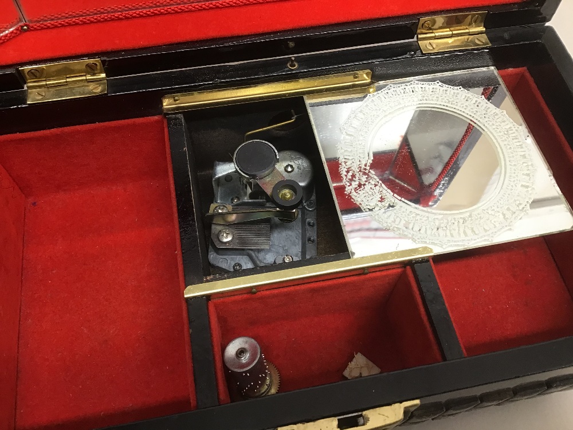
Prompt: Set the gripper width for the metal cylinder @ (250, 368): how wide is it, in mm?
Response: About 16 mm across.

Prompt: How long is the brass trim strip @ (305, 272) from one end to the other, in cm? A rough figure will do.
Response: I make the brass trim strip @ (305, 272) about 10 cm.

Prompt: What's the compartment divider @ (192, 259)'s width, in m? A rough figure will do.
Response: My estimate is 0.01 m.

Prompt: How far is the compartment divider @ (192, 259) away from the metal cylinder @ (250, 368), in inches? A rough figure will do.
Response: They're about 2 in apart.

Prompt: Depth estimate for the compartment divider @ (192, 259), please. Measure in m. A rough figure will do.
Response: That's 0.26 m.

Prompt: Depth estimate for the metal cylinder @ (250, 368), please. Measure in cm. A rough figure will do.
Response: Roughly 26 cm.

